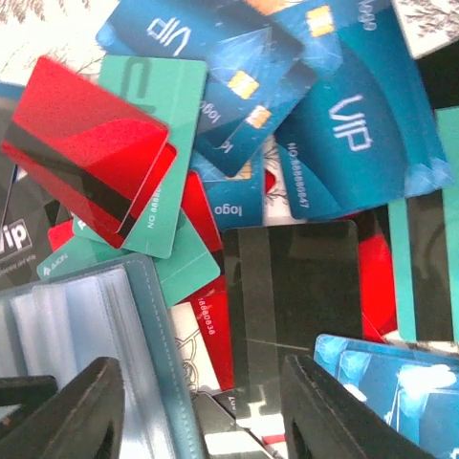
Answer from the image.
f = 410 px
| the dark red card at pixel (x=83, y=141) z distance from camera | 19.4 centimetres. |
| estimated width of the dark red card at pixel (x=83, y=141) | 5.7 centimetres. |
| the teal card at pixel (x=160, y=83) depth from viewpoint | 18.1 centimetres. |
